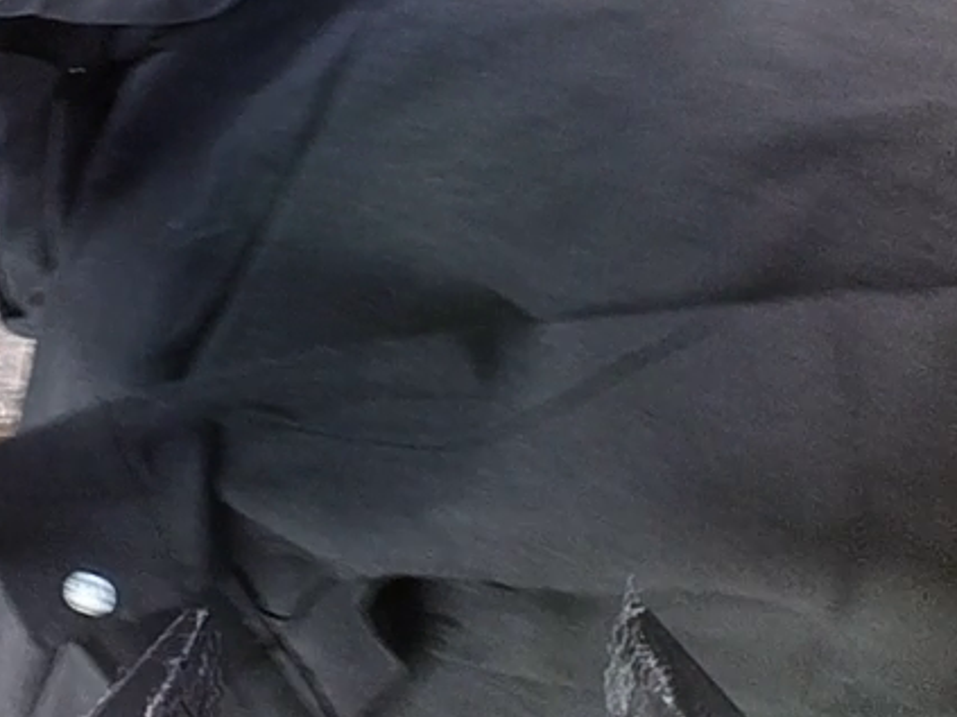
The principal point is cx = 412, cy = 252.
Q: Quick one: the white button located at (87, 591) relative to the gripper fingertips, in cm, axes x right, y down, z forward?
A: (-9.0, 4.2, 9.3)
